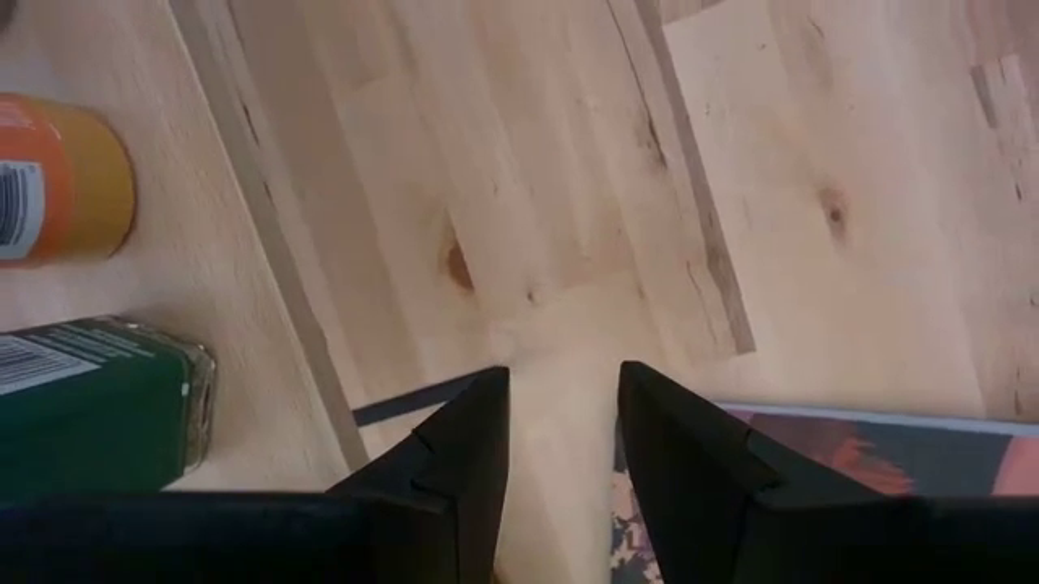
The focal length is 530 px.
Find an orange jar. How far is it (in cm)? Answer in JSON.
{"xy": [67, 176], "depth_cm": 13.6}
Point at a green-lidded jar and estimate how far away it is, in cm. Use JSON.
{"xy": [106, 382], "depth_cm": 12.7}
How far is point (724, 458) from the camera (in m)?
0.07
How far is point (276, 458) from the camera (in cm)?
15.7
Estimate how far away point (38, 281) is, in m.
0.17
